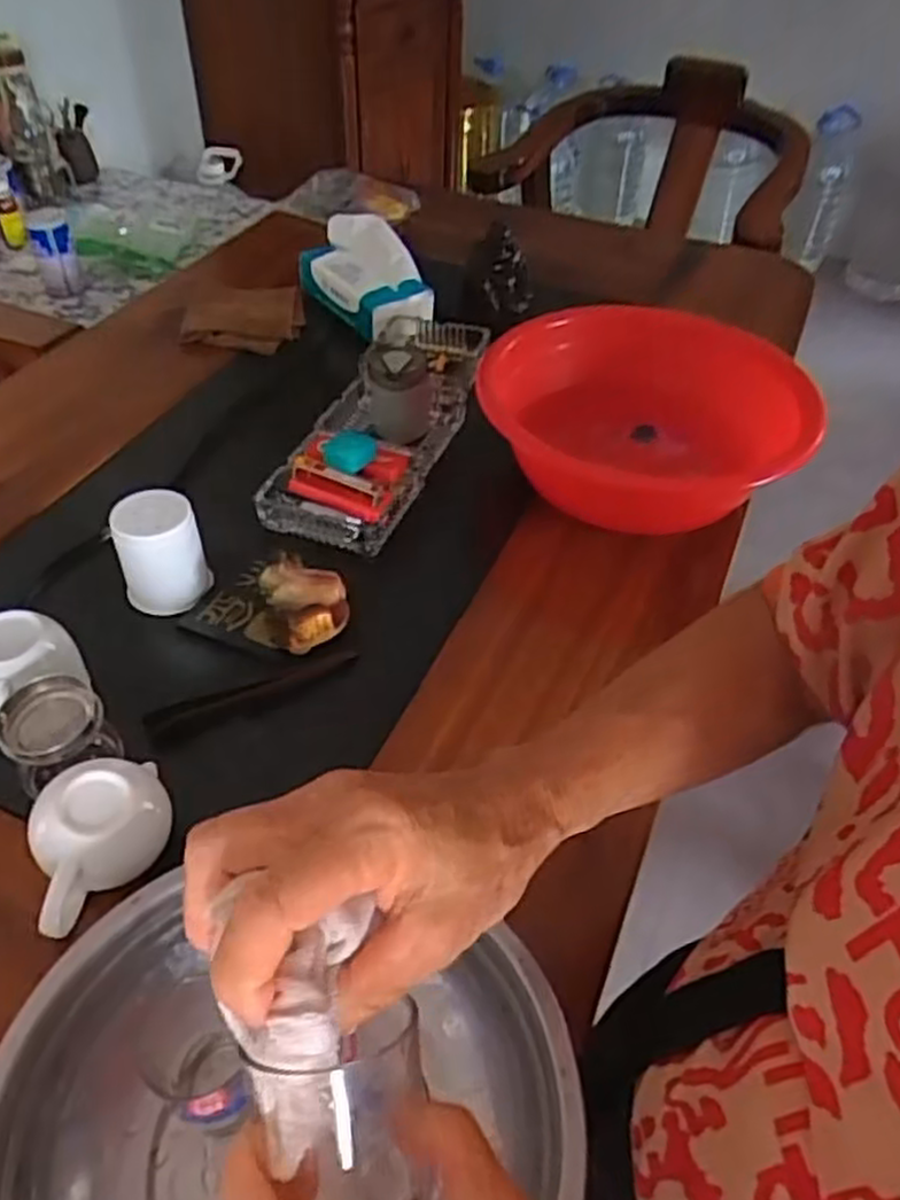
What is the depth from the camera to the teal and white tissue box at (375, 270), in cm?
101.8
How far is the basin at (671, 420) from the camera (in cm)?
79.3
